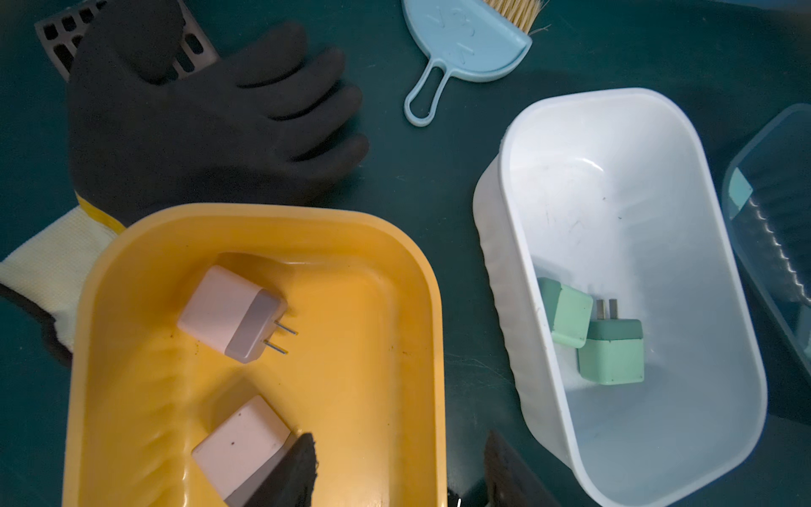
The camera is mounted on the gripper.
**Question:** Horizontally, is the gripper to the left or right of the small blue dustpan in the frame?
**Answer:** left

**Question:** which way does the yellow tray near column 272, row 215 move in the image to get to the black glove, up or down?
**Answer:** up

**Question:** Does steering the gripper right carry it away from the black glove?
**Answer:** Yes.

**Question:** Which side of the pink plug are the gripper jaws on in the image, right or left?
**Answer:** right

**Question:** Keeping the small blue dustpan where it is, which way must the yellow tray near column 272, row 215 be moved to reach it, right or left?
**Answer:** right

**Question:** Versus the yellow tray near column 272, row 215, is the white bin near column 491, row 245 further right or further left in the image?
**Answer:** right

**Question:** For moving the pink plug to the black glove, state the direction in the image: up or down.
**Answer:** up

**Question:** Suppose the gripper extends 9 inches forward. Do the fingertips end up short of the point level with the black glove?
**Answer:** No.

